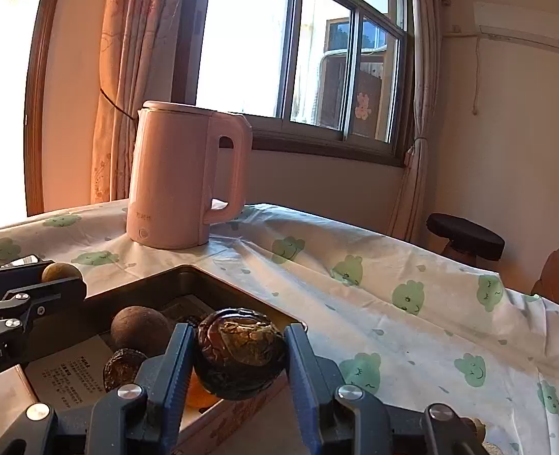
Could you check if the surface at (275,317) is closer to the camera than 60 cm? yes
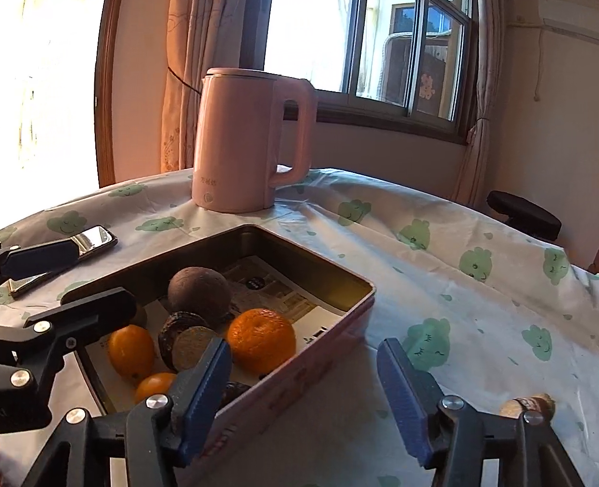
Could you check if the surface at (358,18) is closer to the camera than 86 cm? no
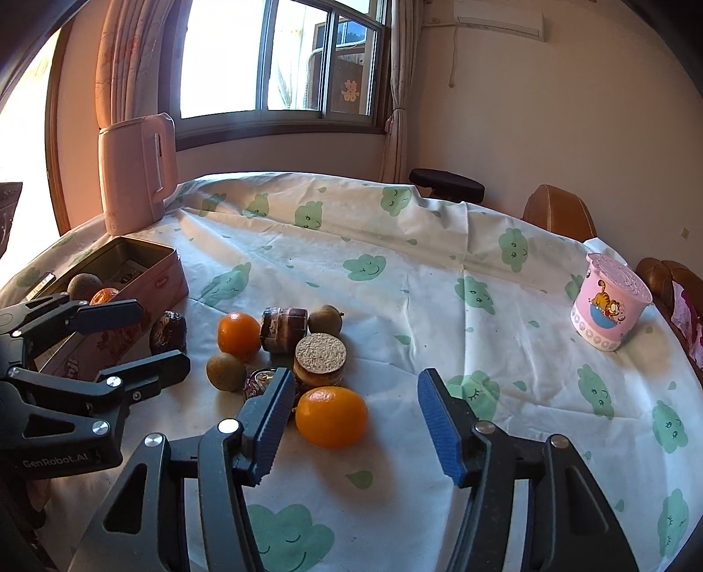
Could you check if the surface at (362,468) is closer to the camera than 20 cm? yes
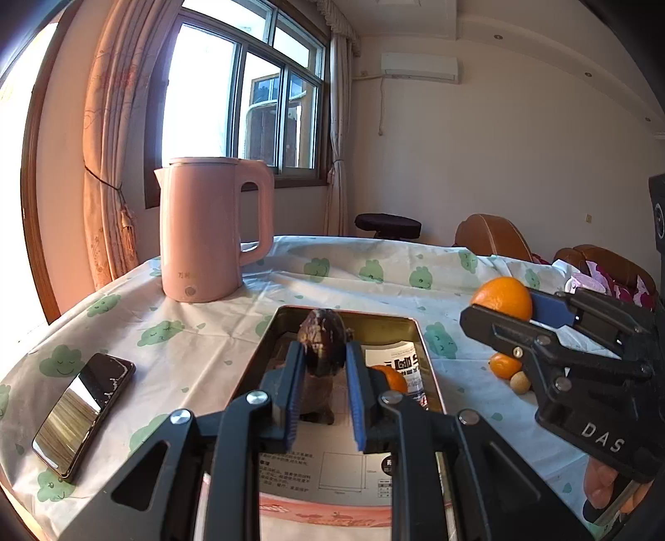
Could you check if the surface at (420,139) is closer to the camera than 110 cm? no
